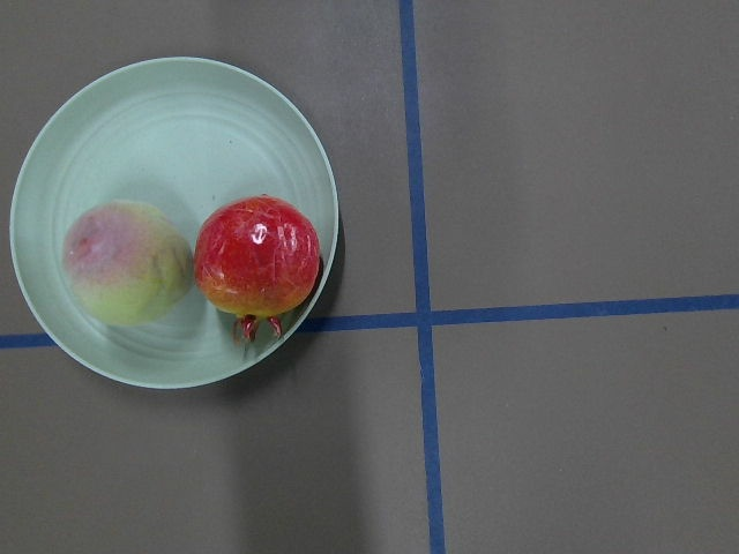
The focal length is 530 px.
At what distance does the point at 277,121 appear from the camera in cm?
37.7

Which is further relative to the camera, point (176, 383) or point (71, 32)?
point (71, 32)

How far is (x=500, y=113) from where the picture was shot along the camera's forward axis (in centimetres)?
38.5

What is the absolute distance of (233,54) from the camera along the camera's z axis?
399mm

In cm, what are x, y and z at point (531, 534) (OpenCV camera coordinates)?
(11.1, 17.9, 36.5)

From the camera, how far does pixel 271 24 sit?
399 millimetres

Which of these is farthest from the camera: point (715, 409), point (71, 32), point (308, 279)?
point (71, 32)

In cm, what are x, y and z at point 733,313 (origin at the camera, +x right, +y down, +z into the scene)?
(25.2, 2.6, 36.7)

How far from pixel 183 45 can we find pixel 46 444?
0.31 m

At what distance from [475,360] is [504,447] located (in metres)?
0.06

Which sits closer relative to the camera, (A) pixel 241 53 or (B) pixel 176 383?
(B) pixel 176 383

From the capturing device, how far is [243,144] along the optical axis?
387 millimetres

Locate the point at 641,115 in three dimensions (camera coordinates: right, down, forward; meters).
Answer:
(0.194, -0.114, 0.379)

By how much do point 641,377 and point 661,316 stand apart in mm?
45

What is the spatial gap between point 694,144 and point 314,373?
0.31 metres

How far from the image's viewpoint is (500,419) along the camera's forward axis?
371 millimetres

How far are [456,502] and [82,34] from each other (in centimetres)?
44.5

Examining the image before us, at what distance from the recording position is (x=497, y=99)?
386 millimetres

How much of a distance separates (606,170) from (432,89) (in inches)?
5.41

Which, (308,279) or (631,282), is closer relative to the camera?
(308,279)

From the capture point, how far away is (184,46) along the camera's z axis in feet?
1.32

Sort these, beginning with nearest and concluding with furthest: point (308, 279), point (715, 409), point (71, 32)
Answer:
point (308, 279), point (715, 409), point (71, 32)

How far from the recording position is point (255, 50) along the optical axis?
15.69 inches
